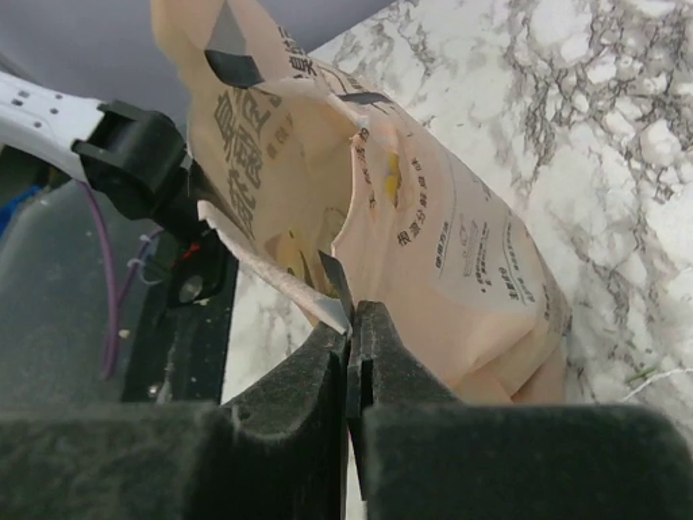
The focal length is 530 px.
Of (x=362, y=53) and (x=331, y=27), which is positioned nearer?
(x=362, y=53)

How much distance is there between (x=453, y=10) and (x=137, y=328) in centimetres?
46.8

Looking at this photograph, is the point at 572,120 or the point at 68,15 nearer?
the point at 572,120

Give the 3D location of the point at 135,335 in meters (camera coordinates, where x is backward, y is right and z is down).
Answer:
(-0.550, -0.211, 0.076)

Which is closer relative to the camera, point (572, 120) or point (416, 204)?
point (416, 204)

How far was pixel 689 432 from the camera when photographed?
9.51 inches

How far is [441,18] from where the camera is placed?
55.7cm

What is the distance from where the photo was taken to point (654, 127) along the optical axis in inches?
13.29

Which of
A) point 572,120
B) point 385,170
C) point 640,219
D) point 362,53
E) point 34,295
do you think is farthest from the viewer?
point 34,295

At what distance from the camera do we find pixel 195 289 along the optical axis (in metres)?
0.530

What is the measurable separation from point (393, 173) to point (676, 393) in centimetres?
19.6

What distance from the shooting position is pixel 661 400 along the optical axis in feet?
0.837

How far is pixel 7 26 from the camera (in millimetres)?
707

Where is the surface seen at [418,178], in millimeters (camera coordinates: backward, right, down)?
(-175, 24, -27)

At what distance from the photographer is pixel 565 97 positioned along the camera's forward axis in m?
0.396

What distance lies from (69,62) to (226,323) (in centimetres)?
50.8

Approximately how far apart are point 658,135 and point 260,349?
1.093ft

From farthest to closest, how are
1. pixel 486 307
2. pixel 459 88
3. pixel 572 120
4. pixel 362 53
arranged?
1. pixel 362 53
2. pixel 459 88
3. pixel 572 120
4. pixel 486 307

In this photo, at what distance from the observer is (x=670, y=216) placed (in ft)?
0.986

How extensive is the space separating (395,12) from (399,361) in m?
0.609

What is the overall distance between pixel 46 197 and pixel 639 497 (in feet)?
3.493

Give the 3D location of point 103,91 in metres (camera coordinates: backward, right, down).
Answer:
(-0.785, -0.353, -0.246)

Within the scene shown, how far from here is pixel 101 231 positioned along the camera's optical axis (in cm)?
70.9
